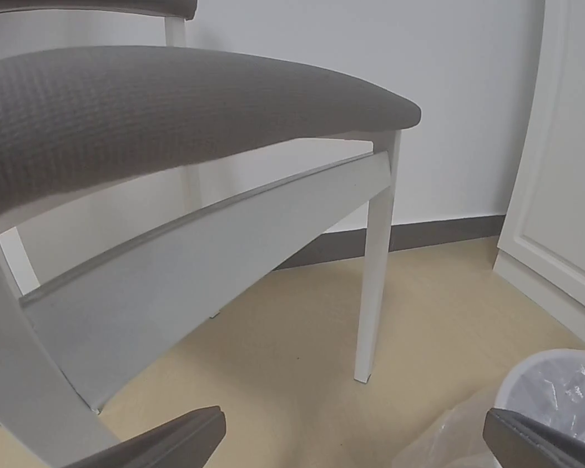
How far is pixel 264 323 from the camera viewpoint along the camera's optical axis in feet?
2.015

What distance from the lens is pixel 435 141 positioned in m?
0.760

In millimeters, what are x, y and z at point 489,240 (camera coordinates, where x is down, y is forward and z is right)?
(8, 939, 751)

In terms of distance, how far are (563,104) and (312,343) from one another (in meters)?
0.796

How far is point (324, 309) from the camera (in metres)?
0.646

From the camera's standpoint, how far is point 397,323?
586 millimetres

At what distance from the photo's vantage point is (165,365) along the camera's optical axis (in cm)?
51.8

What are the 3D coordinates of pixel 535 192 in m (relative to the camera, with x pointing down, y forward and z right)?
(-0.127, 0.569, 0.606)

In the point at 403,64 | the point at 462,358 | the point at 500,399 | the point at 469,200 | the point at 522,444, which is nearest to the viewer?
the point at 522,444

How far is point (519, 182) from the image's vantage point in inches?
24.23

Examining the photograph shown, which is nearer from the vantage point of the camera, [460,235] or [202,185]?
[202,185]

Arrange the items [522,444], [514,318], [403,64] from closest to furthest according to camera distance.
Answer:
[522,444], [514,318], [403,64]

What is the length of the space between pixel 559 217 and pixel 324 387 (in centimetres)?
66.7

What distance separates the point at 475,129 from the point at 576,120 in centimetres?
34.7

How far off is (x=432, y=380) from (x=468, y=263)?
50.3 centimetres

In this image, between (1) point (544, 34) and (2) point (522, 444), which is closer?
(2) point (522, 444)

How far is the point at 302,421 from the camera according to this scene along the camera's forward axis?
1.301ft

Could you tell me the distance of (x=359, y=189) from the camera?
0.232 metres

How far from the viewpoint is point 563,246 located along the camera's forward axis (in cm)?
49.8

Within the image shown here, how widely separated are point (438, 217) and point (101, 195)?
95.3cm

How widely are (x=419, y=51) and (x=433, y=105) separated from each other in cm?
15.3

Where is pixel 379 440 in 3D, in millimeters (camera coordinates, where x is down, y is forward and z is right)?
(310, 350, 120)

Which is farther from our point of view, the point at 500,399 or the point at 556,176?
the point at 556,176
